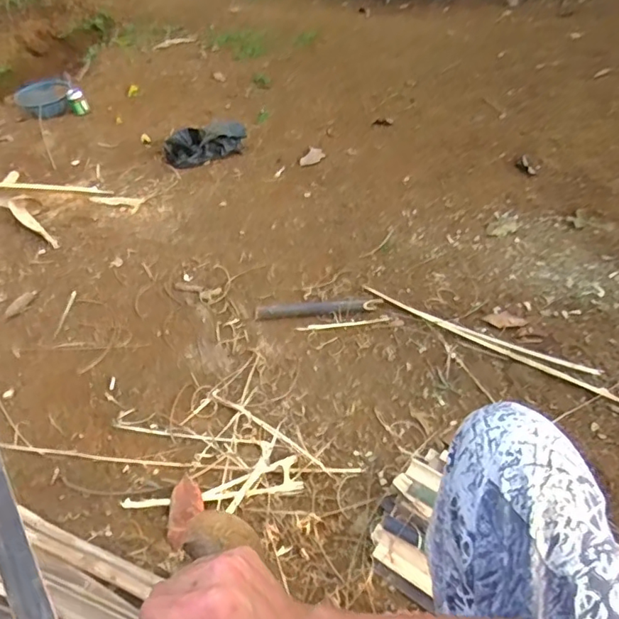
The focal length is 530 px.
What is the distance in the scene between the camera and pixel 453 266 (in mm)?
1493

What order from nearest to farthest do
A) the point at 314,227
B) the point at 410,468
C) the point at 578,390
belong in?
the point at 410,468
the point at 578,390
the point at 314,227

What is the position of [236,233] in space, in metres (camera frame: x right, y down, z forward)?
(-0.227, -0.235, 1.646)

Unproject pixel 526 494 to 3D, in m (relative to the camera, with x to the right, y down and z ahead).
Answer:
(0.190, 0.162, 0.468)

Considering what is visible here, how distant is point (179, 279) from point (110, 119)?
113.3 centimetres

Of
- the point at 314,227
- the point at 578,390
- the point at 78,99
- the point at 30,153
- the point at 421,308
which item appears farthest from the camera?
the point at 78,99

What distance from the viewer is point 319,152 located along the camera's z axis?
1973 mm

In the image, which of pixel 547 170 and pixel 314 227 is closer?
pixel 314 227

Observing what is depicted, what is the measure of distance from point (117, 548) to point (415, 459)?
0.563 m

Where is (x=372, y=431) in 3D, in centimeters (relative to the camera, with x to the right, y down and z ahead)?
(13.0, 25.3, 110.5)

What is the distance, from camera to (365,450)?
3.547ft

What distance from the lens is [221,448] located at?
108.3cm

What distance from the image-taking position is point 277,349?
1299 mm

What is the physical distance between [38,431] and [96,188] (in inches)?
39.19

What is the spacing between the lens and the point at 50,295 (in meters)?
1.442

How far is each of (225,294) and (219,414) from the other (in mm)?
389

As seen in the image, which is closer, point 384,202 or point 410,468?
point 410,468

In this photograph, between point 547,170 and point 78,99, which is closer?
point 547,170

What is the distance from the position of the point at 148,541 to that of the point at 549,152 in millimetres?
1769

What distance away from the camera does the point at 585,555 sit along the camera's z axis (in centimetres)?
45.0

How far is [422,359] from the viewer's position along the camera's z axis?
1240 mm

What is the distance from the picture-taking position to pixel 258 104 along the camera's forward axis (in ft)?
7.442

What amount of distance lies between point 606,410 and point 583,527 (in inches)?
29.52
